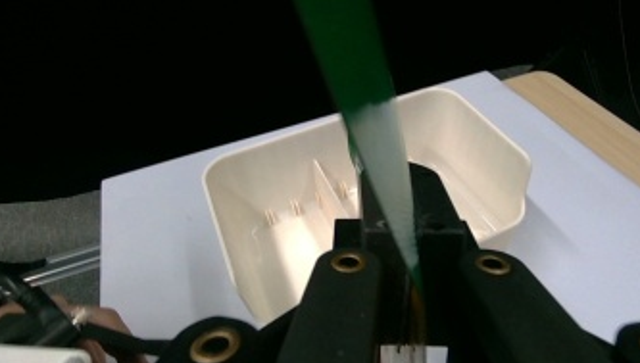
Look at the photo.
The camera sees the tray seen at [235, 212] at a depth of 36.6 centimetres.
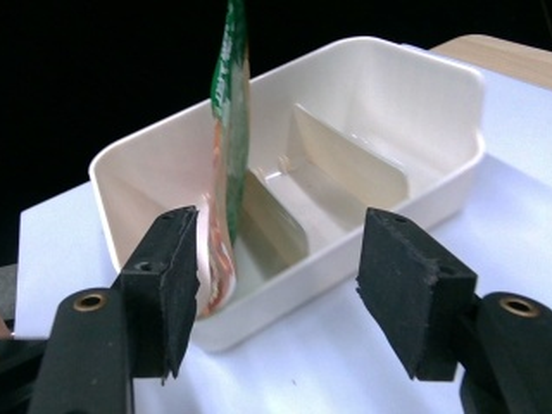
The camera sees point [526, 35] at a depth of 123.9 centimetres.
